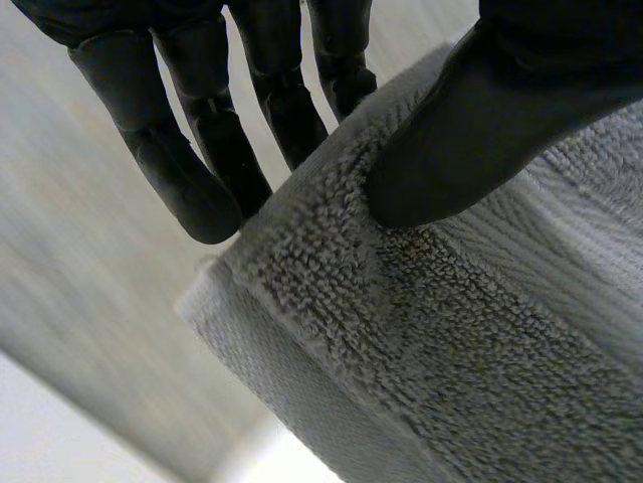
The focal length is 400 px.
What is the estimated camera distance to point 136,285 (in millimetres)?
490

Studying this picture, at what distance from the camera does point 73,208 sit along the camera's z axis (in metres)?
0.465

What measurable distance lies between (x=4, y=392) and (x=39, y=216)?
0.671 feet

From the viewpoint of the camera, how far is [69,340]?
1.578ft

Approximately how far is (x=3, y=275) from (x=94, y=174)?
15.8 centimetres

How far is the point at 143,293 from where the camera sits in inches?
19.40

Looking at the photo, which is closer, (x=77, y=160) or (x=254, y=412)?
(x=77, y=160)

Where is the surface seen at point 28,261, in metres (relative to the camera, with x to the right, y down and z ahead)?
(-0.347, 0.019, 0.461)

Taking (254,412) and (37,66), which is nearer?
(37,66)

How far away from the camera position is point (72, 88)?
1.469ft

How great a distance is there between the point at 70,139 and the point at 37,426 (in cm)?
33.2

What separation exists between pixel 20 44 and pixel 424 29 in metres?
0.487

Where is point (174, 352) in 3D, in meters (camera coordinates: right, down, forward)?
(-0.192, 0.140, 0.510)

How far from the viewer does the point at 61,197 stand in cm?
46.1

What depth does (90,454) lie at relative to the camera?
456mm

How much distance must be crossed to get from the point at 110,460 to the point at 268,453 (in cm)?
19.7

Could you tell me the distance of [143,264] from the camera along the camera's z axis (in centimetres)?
48.9

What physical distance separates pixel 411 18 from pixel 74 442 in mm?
677

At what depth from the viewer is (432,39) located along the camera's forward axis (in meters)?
0.536

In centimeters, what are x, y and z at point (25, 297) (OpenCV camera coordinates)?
(-35.3, 6.2, 46.5)

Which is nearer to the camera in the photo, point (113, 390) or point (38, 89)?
point (38, 89)
